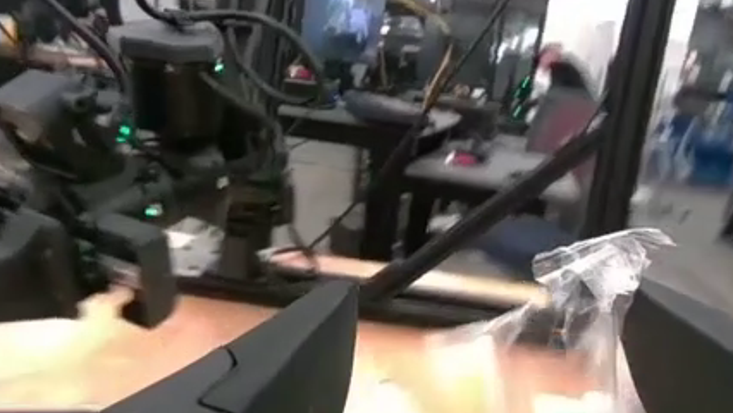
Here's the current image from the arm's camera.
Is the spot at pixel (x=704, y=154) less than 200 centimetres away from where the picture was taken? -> no
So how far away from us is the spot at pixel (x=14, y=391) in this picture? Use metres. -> It's about 0.417 metres away.
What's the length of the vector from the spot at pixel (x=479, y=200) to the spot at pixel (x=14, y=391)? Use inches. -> They're about 33.7 inches apart.
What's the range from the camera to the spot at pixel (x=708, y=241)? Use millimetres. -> About 4463 millimetres.
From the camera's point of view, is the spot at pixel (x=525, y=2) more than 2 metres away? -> yes
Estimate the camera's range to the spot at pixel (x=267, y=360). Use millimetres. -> It's 72 millimetres away.
